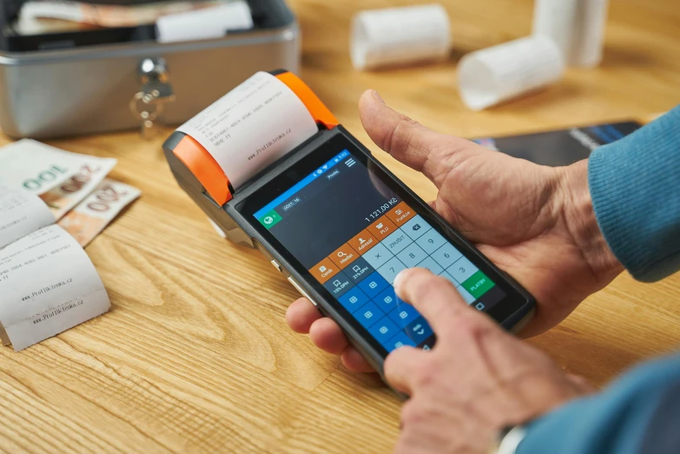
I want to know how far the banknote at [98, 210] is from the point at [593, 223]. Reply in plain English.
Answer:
Just about 0.271 metres.
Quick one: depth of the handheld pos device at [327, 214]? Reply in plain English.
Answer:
That's 0.566 metres.
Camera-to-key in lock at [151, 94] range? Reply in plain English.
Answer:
It's roughly 0.672 metres from the lens.
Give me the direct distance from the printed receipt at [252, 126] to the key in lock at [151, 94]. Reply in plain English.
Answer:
approx 0.119 metres
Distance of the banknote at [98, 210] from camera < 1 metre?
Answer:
Yes.
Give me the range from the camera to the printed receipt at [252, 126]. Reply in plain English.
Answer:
About 0.577 metres.
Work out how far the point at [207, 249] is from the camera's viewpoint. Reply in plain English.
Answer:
That's 0.623 metres.
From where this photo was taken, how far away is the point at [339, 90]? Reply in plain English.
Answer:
Maybe 0.749 metres.
